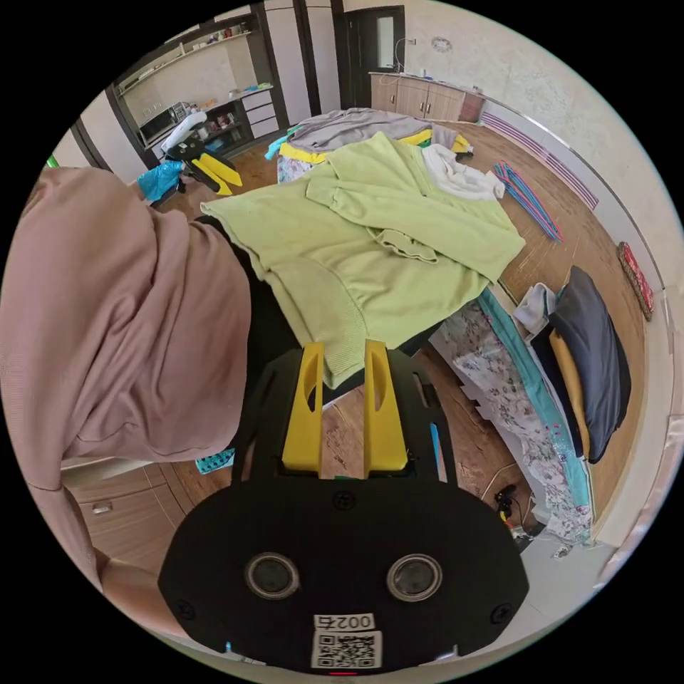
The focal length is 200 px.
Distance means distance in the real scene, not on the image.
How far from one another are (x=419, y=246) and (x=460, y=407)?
90.3cm

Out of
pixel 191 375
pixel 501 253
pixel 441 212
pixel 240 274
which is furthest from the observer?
pixel 441 212

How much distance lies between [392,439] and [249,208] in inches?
19.52

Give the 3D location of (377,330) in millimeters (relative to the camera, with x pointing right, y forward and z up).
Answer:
(46, 270, 19)

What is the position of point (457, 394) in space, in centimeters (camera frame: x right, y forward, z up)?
(61.4, 95.6, -26.7)

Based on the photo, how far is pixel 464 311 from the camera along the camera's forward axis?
21.06 inches

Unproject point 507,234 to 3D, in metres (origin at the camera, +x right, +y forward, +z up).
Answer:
(0.480, 0.408, 0.322)

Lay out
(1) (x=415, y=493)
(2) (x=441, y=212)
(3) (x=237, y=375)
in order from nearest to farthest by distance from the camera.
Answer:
1. (1) (x=415, y=493)
2. (3) (x=237, y=375)
3. (2) (x=441, y=212)

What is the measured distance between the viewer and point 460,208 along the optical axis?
0.450 m

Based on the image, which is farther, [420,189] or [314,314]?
[420,189]

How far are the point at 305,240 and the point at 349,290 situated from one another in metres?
0.203

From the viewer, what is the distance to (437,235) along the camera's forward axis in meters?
0.413

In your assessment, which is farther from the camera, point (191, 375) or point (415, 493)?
point (191, 375)

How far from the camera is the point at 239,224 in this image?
326mm

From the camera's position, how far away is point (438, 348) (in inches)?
35.57

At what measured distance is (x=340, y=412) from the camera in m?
0.992

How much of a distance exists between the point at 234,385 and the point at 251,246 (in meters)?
0.249

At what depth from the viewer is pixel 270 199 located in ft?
1.225

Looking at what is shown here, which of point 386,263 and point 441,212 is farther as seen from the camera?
point 441,212

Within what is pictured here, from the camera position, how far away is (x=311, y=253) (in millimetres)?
349

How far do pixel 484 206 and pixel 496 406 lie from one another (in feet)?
2.269

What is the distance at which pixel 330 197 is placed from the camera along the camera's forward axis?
0.438 meters

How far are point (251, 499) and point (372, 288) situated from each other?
27.7cm
